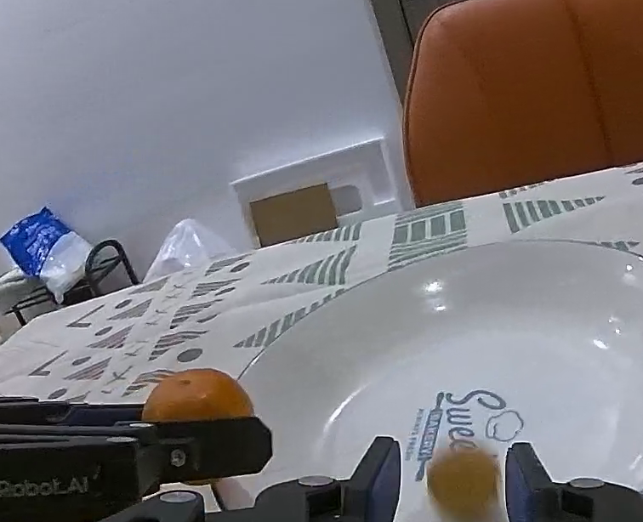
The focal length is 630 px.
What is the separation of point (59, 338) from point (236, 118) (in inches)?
51.84

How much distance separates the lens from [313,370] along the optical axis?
0.306 m

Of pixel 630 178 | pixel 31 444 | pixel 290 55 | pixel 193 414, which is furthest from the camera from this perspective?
pixel 290 55

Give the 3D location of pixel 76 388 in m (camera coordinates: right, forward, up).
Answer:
(-0.188, 0.447, -0.091)

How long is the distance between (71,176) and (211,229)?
1.745 feet

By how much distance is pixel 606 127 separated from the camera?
700 millimetres

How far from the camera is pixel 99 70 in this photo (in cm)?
182.0

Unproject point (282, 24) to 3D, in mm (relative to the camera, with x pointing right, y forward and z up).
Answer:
(-125, 1658, 644)

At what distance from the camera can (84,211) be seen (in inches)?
80.04

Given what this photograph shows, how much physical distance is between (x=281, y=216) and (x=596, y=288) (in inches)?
62.36

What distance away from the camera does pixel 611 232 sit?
0.365 meters

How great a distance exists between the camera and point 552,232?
39.0 cm

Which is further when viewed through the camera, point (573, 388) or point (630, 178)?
point (630, 178)

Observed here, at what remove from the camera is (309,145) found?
1.783m

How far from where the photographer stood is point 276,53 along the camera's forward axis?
1.695 metres

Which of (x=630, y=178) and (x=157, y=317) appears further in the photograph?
(x=157, y=317)

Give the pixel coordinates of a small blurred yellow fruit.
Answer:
(463,483)

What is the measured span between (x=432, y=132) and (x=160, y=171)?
1394mm
